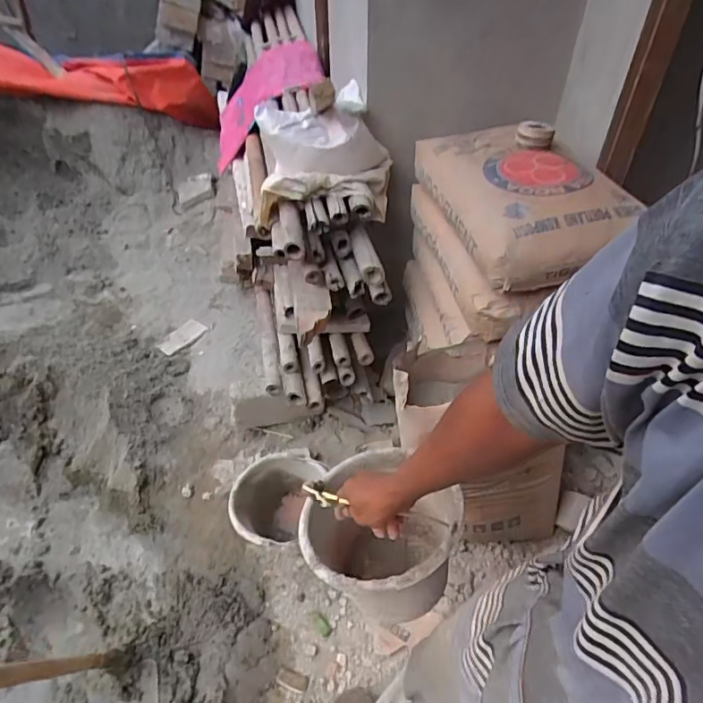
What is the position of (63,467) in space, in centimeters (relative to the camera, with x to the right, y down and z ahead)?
(-92.6, 37.2, 163.5)

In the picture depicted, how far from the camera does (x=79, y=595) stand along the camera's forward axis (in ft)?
4.582

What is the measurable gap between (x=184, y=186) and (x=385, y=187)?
1584 mm

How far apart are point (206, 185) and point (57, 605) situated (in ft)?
6.637

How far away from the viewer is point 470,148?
4.053 ft

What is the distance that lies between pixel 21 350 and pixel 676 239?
6.510ft

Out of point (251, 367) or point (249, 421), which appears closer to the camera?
point (249, 421)

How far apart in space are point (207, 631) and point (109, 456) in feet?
2.035

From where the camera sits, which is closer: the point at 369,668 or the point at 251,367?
the point at 369,668

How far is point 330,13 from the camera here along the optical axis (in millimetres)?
1886

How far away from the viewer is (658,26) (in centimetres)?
117.4

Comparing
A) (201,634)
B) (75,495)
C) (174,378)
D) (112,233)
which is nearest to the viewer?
(201,634)

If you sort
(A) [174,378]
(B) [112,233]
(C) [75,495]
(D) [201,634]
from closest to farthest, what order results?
1. (D) [201,634]
2. (C) [75,495]
3. (A) [174,378]
4. (B) [112,233]

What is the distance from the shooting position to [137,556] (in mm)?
1454

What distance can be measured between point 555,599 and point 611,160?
50.83 inches

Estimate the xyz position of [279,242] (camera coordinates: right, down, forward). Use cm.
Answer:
(-18.3, -27.6, 129.3)

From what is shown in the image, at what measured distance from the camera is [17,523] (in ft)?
5.005

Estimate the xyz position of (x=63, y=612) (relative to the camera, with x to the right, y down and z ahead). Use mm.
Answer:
(-779, 707, 1380)

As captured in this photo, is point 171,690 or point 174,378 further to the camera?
point 174,378

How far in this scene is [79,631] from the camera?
1338 millimetres

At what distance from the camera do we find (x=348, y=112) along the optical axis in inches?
53.00

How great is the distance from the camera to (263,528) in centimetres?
143.6

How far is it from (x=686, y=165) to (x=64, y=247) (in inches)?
98.46
